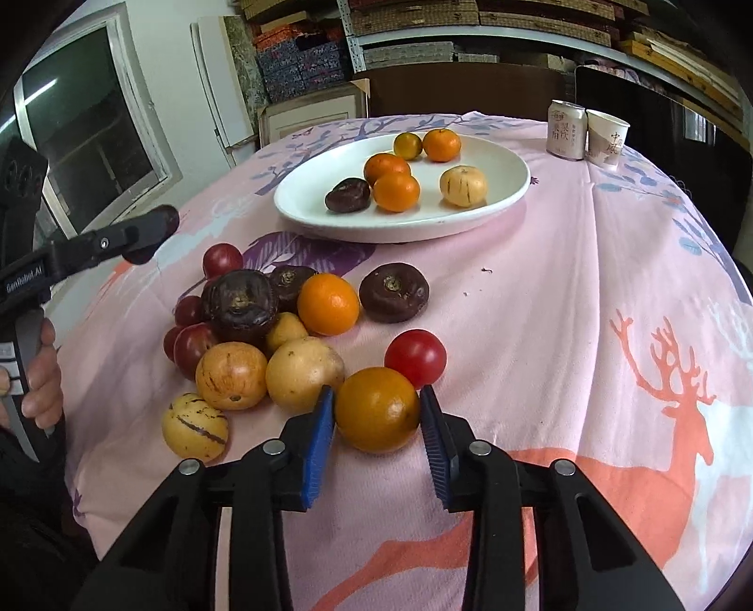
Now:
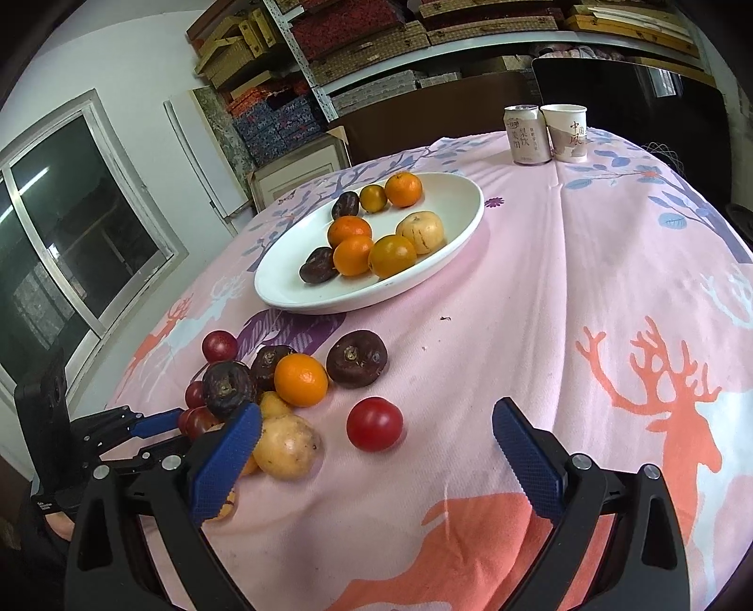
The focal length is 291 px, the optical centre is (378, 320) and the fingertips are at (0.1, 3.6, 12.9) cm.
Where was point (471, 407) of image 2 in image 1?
[516, 360]
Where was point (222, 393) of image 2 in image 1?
[235, 305]
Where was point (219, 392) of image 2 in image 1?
[232, 304]
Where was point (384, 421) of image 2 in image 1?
[430, 356]
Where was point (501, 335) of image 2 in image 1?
[543, 298]
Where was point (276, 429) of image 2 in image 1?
[304, 353]
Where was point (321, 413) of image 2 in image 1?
[345, 345]
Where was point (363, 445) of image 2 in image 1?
[407, 380]
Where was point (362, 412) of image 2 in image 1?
[407, 343]
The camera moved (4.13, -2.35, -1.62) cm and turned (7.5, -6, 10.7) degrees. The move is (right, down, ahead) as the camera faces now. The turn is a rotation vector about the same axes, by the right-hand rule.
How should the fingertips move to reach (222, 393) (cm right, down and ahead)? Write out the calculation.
Same point in image 1: (235, 305)
Lens distortion: too large to triangulate
Depth ≈ 16.1 cm
Right of the camera ≈ -9.9 cm
Down from the camera ≈ 4.6 cm
Offset = (right, down, depth) − fingertips = (-9.9, 4.6, 16.1) − (0.1, 3.6, 12.9) = (-10.0, 1.0, 3.2) cm
Between the fingers? no
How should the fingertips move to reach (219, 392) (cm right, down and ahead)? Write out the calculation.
Same point in image 1: (232, 304)
Lens distortion: too large to triangulate
Depth ≈ 16.2 cm
Right of the camera ≈ -10.2 cm
Down from the camera ≈ 4.6 cm
Offset = (right, down, depth) − fingertips = (-10.2, 4.6, 16.2) − (0.1, 3.6, 12.9) = (-10.3, 1.0, 3.3) cm
Between the fingers? no
